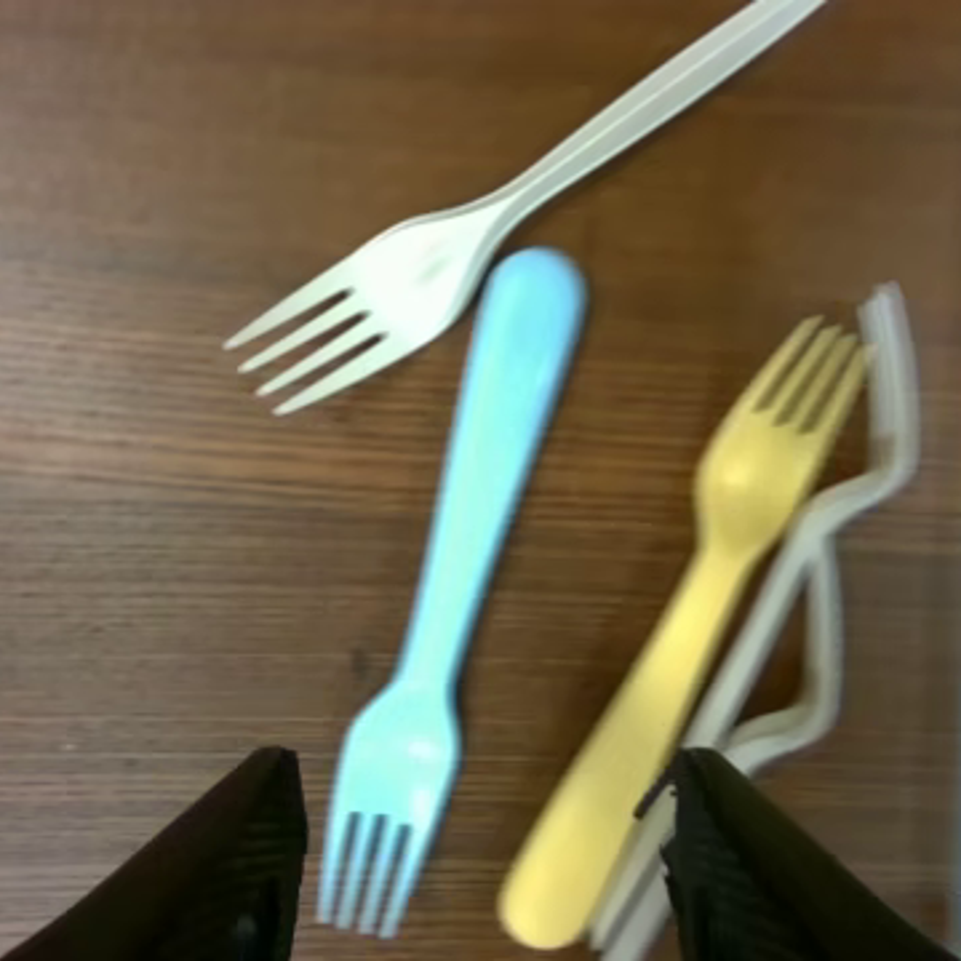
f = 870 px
Prompt: In this image, is the blue fork at (401, 748) less than 24 centimetres from the tips of the fingers? True or false?
Response: true

Prompt: Camera frame question: should the TCP go up or down to point at the white fork at (391, 294)? Reply in plain English.
Response: Up, toward the white fork at (391, 294).

Prompt: Distance from the end of the fingers to the yellow fork at (764, 457), please. (in centimetres) A rough figure will do. Reply in plain English.
Response: Approximately 13 centimetres.

